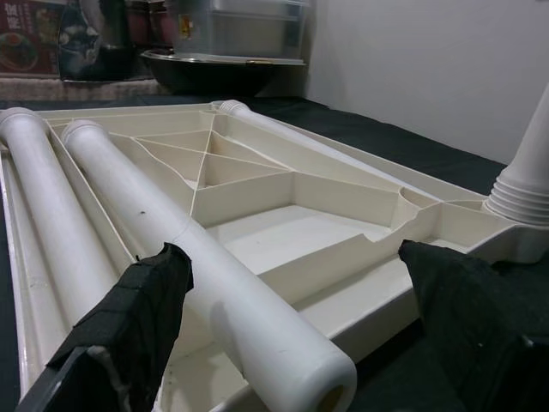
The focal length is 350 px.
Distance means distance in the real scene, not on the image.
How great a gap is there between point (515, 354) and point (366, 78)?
0.816m

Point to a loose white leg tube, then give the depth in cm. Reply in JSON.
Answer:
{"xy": [228, 287], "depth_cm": 13.3}

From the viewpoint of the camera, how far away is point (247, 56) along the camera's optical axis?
0.864m

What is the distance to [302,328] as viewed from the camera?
0.112 m

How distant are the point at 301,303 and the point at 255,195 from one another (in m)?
0.140

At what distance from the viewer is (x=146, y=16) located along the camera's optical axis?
1.076 metres

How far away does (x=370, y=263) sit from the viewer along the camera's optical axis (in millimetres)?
253

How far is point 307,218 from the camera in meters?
0.328

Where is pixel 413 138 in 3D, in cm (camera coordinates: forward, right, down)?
(65.8, 25.9, -12.8)

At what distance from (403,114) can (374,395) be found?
2.191 ft

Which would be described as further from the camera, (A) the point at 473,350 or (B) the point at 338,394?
(B) the point at 338,394

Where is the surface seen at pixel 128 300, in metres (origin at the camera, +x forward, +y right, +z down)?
(0.070, -0.030, 0.019)

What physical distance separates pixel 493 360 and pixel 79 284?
6.66 inches

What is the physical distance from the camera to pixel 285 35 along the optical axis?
888 millimetres

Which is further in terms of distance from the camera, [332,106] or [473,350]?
[332,106]

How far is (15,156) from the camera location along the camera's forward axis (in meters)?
0.315

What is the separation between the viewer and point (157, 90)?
1.059m

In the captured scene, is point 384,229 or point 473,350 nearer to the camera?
point 473,350
